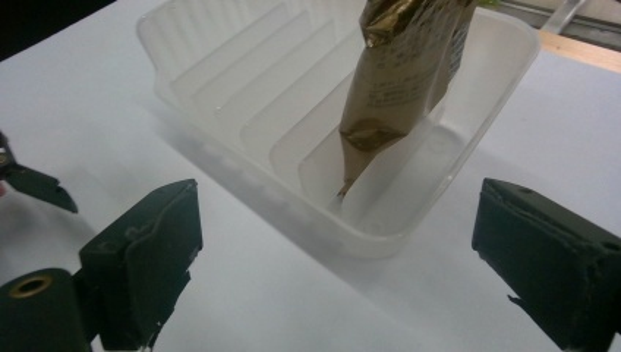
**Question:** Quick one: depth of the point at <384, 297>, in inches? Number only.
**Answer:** 7.5

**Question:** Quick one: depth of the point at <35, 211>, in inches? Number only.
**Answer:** 10.1

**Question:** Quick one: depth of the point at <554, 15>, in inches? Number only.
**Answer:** 46.3

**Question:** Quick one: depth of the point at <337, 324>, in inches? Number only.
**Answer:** 7.3

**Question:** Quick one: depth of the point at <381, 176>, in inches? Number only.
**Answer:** 8.7

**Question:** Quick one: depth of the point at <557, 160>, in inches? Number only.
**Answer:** 9.0

